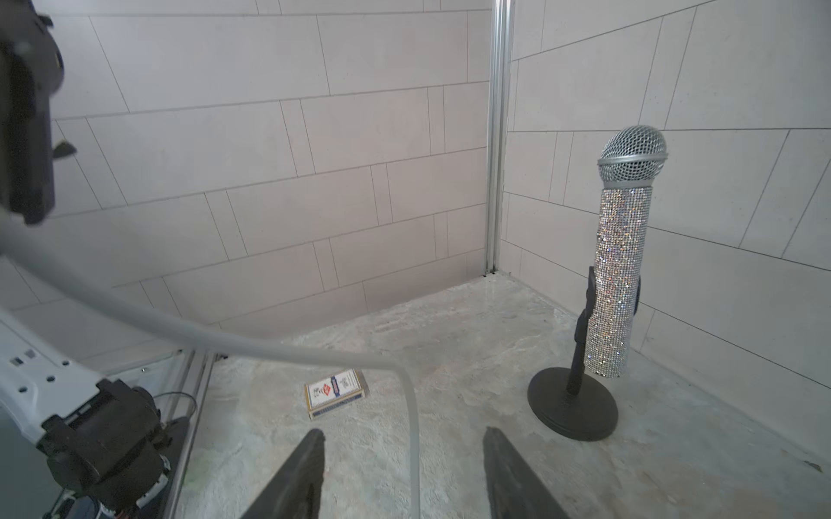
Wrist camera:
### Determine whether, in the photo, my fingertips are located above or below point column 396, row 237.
below

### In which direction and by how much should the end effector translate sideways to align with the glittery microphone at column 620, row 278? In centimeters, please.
20.8 centimeters to the right

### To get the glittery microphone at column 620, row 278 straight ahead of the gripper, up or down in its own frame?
down

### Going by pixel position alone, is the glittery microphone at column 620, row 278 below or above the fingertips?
above

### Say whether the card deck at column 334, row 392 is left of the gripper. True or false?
true

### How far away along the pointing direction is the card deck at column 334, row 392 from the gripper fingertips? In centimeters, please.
around 28.4 centimeters

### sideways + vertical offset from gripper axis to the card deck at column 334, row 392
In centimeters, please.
11.6 centimeters to the left, then 28.9 centimeters down

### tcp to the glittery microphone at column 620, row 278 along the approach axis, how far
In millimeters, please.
around 190 millimeters

